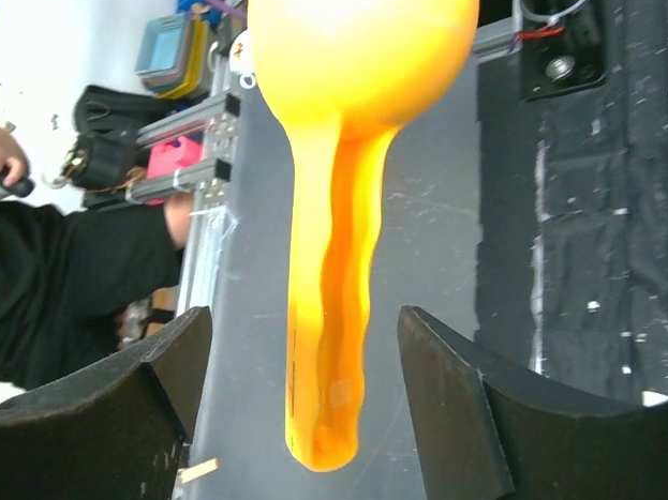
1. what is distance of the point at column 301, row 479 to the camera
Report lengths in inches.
About 20.0 inches
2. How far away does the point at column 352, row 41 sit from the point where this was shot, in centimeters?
About 11.0 centimeters
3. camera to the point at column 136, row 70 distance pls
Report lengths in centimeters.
About 213.5 centimeters
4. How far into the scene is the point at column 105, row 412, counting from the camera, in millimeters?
About 71 millimeters
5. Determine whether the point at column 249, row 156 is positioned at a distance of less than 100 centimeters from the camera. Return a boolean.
True
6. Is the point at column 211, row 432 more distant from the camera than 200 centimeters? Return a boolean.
False
